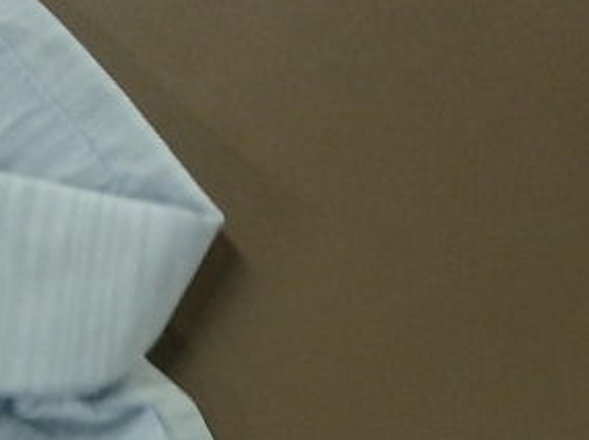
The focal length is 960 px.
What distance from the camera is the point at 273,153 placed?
0.218m

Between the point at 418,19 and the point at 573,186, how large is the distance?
51 millimetres

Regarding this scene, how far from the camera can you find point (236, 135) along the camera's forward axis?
8.59 inches

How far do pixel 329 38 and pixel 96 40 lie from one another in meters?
0.054

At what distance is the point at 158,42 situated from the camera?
22.0 cm

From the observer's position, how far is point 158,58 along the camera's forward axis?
0.219 m

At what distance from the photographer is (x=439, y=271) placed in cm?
21.7

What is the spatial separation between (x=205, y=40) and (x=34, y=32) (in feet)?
0.131

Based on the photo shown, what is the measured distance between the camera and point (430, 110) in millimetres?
220

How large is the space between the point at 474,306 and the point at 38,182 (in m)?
0.102

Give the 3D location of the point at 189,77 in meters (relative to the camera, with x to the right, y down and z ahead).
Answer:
(-0.024, -0.033, 0.219)

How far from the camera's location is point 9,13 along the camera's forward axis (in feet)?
0.715

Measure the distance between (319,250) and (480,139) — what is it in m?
0.044

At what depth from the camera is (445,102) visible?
220mm

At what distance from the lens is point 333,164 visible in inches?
8.59

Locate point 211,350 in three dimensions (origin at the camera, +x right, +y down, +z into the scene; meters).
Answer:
(-0.019, 0.029, 0.215)

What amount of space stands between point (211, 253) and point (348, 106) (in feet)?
0.149

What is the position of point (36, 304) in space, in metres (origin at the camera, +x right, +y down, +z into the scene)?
(-0.059, 0.019, 0.213)
